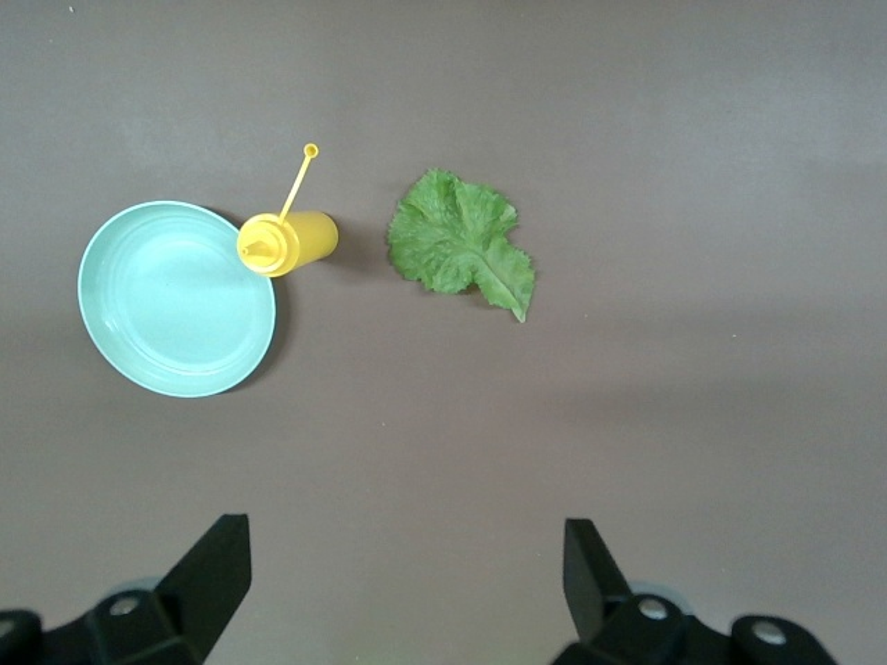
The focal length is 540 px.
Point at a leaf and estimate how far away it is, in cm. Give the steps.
Location: (451, 225)
Opposite edges: (396, 216), (529, 261)
Apparent span = √((529 - 396)² + (261 - 216)²) = 140 px
True span ≈ 14.0 cm
Distance = focal length × true span / apparent span = 540 × 14.0 / 140 = 54.0 cm
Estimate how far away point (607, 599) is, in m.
0.112
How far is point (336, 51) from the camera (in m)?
0.500
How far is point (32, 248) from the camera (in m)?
0.550
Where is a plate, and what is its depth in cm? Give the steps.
Location: (176, 312)
Opposite edges: (117, 215), (232, 385)
Apparent span = √((232 - 117)² + (385 - 215)²) = 205 px
True span ≈ 19.9 cm
Distance = focal length × true span / apparent span = 540 × 19.9 / 205 = 52.4 cm
